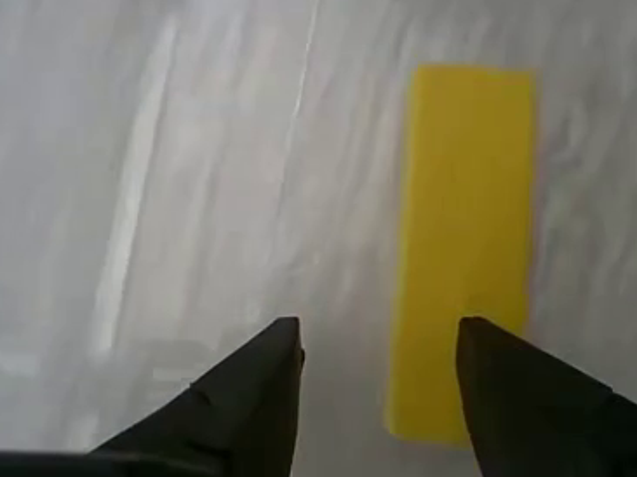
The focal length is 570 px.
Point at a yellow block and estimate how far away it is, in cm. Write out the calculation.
Position in the image: (470, 108)
Endpoints: (450, 443), (478, 68)
Size in pixels = sqrt((478 - 450)^2 + (443 - 68)^2) = 376 px
Actual size: about 7.8 cm
Distance = focal length * actual size / size in pixels = 570 * 7.8 / 376 = 11.8 cm
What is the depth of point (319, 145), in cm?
13.0
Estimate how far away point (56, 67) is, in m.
0.13
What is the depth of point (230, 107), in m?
0.13
